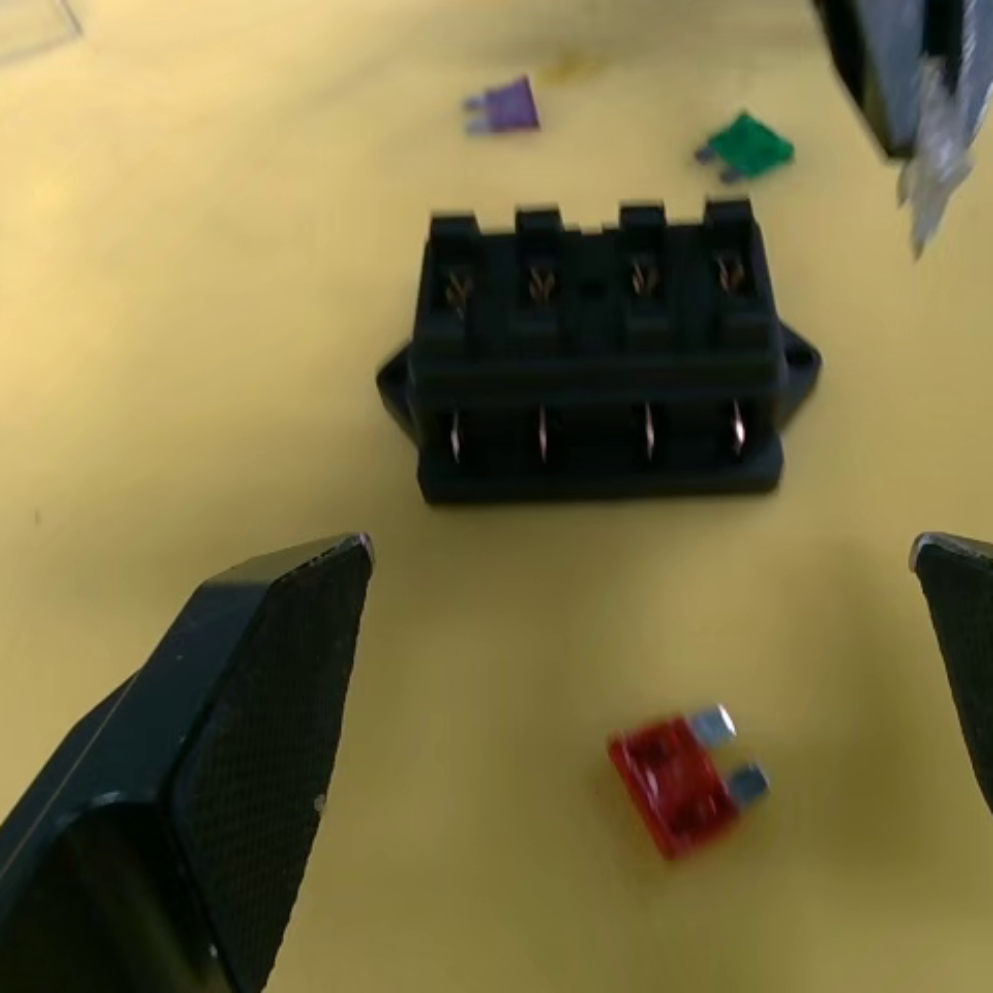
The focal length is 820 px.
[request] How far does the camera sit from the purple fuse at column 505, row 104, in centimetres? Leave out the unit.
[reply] 20.6
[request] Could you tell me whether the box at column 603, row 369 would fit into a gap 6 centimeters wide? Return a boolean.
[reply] true
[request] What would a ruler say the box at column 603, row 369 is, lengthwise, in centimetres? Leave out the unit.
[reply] 7.8
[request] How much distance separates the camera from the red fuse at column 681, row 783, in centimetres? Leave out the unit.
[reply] 11.1
